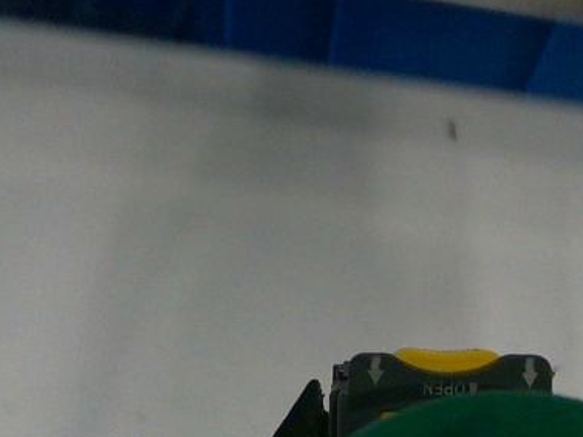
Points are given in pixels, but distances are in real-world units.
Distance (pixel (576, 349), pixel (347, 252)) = 9.1 cm.
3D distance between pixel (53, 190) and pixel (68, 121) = 3.4 cm.
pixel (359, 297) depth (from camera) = 22.6 cm.
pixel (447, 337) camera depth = 21.7 cm.
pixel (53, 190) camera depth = 25.4 cm.
